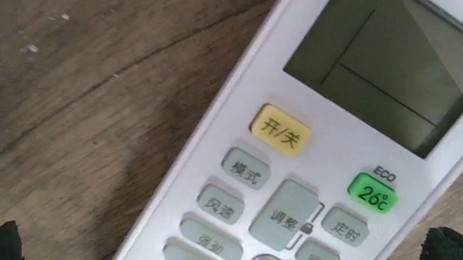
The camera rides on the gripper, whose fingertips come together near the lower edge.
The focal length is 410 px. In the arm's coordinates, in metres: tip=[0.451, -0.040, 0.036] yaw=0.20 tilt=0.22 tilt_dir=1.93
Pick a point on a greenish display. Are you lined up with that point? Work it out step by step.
Greenish display: pixel (384, 54)
Where the gripper would land: (228, 253)
Offset right in the picture ≈ 0.032 m
Offset up in the picture ≈ 0.047 m
Picture right, in the arm's axes = (cos(yaw), sin(yaw)) = (cos(0.20), sin(0.20)) = (0.980, 0.199)
Picture up, in the arm's axes = (-sin(yaw), cos(yaw)) = (-0.199, 0.980)
Move = offset right × picture right + offset up × picture up = 0.032 × (0.980, 0.199) + 0.047 × (-0.199, 0.980) = (0.022, 0.052) m
Goal = tip + move = (0.451, -0.040) + (0.022, 0.052) = (0.473, 0.012) m
Length of the move = √(0.022² + 0.052²) = 0.056 m
Lined up (within 0.02 m)? 0.056 ≥ 0.02, so no
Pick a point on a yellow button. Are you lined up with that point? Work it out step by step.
Yellow button: pixel (280, 130)
Where the gripper would land: (228, 253)
Offset right in the picture ≈ 0.010 m
Offset up in the picture ≈ 0.031 m
Picture right, in the arm's axes = (cos(yaw), sin(yaw)) = (cos(0.20), sin(0.20)) = (0.980, 0.199)
Picture up, in the arm's axes = (-sin(yaw), cos(yaw)) = (-0.199, 0.980)
Move = offset right × picture right + offset up × picture up = 0.010 × (0.980, 0.199) + 0.031 × (-0.199, 0.980) = (0.004, 0.032) m
Goal = tip + move = (0.451, -0.040) + (0.004, 0.032) = (0.455, -0.008) m
Length of the move = √(0.004² + 0.032²) = 0.032 m
Lined up (within 0.02 m)? 0.032 ≥ 0.02, so no
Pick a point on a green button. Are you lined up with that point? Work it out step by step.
Green button: pixel (367, 190)
Where the gripper would land: (228, 253)
Offset right in the picture ≈ 0.030 m
Offset up in the picture ≈ 0.016 m
Picture right, in the arm's axes = (cos(yaw), sin(yaw)) = (cos(0.20), sin(0.20)) = (0.980, 0.199)
Picture up, in the arm's axes = (-sin(yaw), cos(yaw)) = (-0.199, 0.980)
Move = offset right × picture right + offset up × picture up = 0.030 × (0.980, 0.199) + 0.016 × (-0.199, 0.980) = (0.026, 0.022) m
Goal = tip + move = (0.451, -0.040) + (0.026, 0.022) = (0.477, -0.018) m
Length of the move = √(0.026² + 0.022²) = 0.034 m
Lined up (within 0.02 m)? 0.034 ≥ 0.02, so no
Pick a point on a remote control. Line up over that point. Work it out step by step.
Remote control: pixel (407, 36)
Where the gripper would land: (228, 253)
Offset right in the picture ≈ 0.036 m
Offset up in the picture ≈ 0.050 m
Picture right, in the arm's axes = (cos(yaw), sin(yaw)) = (cos(0.20), sin(0.20)) = (0.980, 0.199)
Picture up, in the arm's axes = (-sin(yaw), cos(yaw)) = (-0.199, 0.980)
Move = offset right × picture right + offset up × picture up = 0.036 × (0.980, 0.199) + 0.050 × (-0.199, 0.980) = (0.025, 0.056) m
Goal = tip + move = (0.451, -0.040) + (0.025, 0.056) = (0.476, 0.016) m
Length of the move = √(0.025² + 0.056²) = 0.061 m
Already lined up (within 0.02 m)? 0.061 ≥ 0.02, so no
